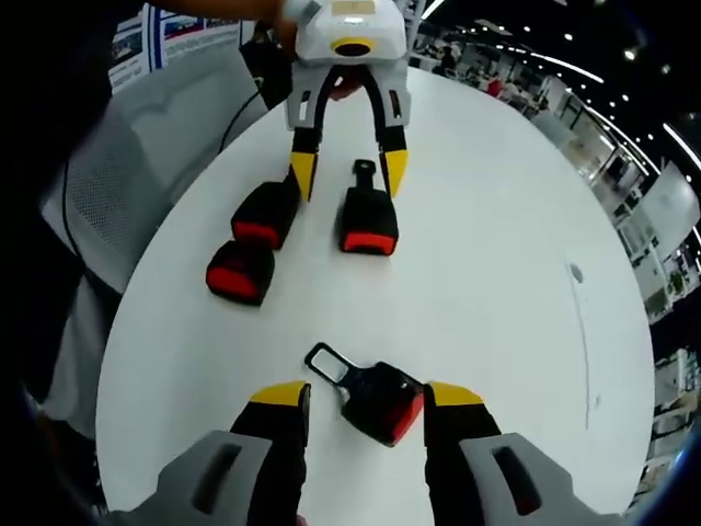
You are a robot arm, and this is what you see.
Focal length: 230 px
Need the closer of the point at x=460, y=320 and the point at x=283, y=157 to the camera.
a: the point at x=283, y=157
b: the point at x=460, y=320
b
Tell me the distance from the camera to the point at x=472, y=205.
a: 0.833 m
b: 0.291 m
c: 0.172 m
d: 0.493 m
b
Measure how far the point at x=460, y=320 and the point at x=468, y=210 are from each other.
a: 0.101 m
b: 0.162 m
b
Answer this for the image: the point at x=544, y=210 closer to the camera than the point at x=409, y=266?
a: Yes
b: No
b
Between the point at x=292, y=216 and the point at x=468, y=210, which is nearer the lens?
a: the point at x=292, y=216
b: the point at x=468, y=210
a
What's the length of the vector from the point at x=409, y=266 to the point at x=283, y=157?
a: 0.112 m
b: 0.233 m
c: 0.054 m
b
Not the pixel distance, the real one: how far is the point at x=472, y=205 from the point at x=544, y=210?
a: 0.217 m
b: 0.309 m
a
